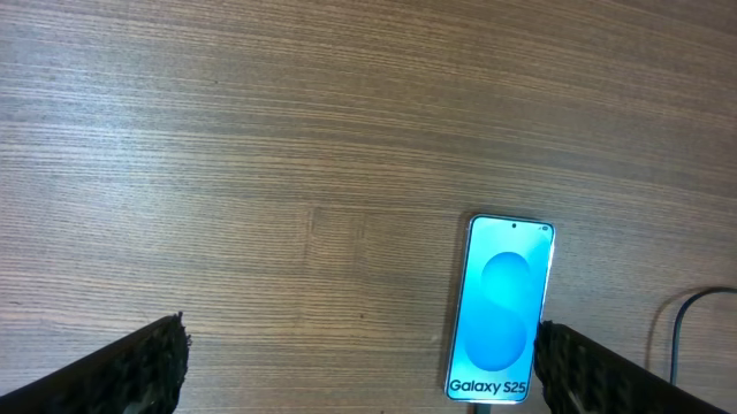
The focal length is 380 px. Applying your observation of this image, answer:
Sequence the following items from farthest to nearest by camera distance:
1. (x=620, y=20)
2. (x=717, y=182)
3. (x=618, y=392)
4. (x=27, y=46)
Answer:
(x=717, y=182)
(x=620, y=20)
(x=27, y=46)
(x=618, y=392)

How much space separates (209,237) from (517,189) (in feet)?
0.760

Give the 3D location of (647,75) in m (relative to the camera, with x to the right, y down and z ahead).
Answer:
(0.228, -0.109, 0.303)

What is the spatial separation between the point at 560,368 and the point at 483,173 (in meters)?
0.211

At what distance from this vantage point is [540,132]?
11.45 inches

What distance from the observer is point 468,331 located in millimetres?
286

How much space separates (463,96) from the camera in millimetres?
278

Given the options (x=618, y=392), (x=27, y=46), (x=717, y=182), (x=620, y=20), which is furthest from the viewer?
(x=717, y=182)

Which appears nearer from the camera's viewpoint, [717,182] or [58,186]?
[58,186]

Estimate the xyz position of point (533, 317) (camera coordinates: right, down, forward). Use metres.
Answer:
(0.130, 0.087, 0.293)

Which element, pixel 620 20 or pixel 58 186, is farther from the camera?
pixel 620 20

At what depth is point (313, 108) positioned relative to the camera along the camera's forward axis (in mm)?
262

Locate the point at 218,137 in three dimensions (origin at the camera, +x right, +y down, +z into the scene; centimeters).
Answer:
(-10.2, -4.8, 25.3)

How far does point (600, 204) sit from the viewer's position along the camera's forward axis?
30.5 centimetres

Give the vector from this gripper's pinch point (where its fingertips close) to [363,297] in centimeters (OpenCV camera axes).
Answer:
(-0.3, 3.2, 18.3)

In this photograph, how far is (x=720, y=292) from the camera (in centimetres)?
33.2

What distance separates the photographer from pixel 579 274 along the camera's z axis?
1.006ft

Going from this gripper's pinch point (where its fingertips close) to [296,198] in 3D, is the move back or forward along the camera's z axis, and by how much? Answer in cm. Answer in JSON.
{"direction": "forward", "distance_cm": 16.9}

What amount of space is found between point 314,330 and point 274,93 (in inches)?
6.76

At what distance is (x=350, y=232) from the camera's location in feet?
0.894

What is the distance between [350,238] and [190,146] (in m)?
0.126

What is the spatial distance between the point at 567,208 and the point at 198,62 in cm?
29.5

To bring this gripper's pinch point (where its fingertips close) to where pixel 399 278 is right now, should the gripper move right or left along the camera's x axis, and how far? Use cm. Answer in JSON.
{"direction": "right", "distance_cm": 2.3}

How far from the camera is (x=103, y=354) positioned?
69mm

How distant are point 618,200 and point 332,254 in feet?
0.789

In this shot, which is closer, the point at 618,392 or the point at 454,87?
the point at 618,392

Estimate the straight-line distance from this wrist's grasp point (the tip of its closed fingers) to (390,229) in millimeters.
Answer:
184
